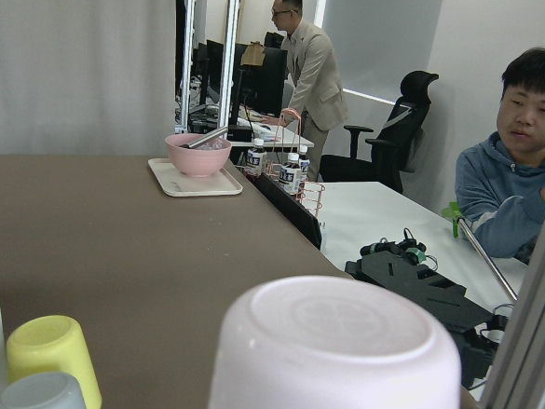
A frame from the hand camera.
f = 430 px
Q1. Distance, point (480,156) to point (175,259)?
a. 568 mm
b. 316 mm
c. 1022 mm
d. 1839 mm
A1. c.

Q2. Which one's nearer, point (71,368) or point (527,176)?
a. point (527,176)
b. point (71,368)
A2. b.

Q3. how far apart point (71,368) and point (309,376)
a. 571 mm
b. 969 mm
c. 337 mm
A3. c.

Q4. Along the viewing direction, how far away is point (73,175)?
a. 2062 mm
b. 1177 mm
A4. b.

